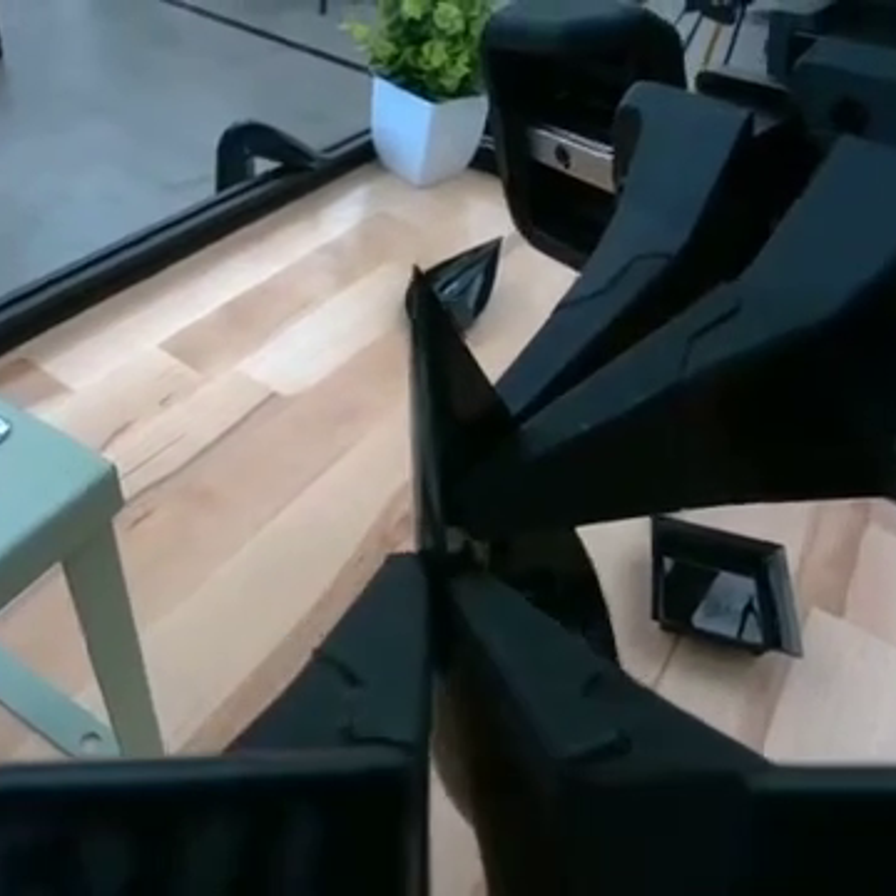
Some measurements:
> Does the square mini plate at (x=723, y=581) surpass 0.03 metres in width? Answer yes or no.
yes
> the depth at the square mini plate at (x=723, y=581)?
0.357 metres.
